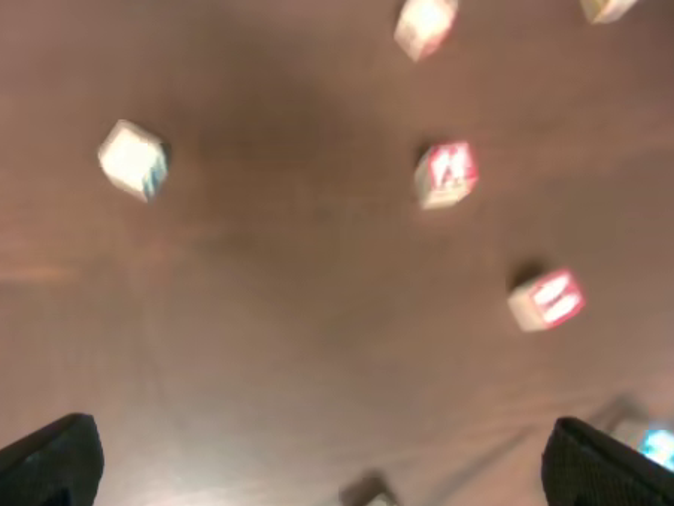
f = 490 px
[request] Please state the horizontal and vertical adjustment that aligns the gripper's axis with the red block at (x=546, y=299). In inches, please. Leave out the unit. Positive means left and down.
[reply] [-6.2, 3.7]
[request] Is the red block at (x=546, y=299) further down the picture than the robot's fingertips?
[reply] no
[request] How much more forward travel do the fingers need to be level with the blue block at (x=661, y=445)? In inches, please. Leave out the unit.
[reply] 6.8
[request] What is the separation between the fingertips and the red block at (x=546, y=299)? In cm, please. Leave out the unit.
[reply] 28.7
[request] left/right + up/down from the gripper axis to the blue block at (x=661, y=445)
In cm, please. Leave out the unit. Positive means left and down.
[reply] [-23.7, 18.2]
